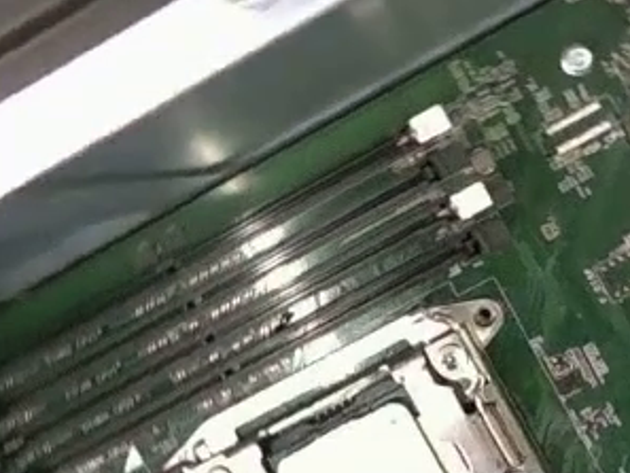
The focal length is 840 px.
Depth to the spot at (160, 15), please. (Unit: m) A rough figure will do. 0.07 metres
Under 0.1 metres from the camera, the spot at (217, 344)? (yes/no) no
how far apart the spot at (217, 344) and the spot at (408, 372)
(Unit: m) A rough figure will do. 0.05 metres
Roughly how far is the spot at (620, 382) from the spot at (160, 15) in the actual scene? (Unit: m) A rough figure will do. 0.18 metres
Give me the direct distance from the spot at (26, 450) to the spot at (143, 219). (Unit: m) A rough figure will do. 0.07 metres
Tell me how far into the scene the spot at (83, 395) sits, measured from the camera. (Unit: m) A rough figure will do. 0.24 metres
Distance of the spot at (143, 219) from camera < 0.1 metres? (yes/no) no
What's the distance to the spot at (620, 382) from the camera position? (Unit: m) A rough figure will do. 0.21 metres
